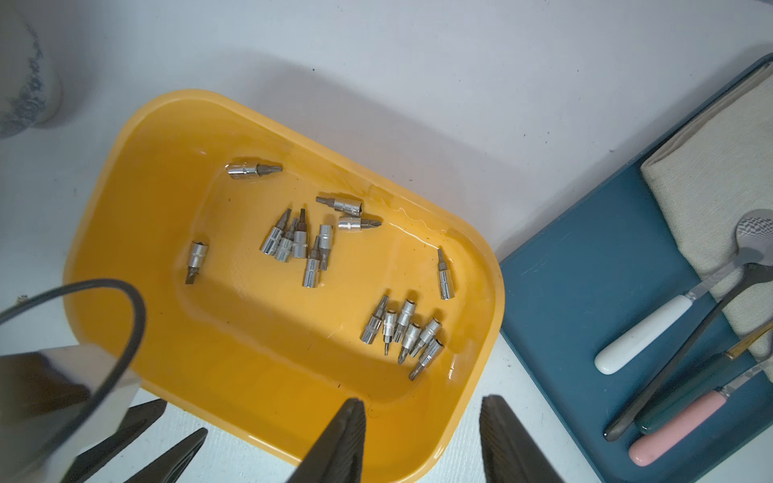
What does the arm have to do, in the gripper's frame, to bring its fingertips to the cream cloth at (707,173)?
23 cm right / 5 cm up / 14 cm forward

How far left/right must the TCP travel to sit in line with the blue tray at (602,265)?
17 cm right

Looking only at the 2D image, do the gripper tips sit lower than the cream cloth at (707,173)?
yes

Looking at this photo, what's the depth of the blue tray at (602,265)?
~22 cm

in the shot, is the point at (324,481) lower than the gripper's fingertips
yes

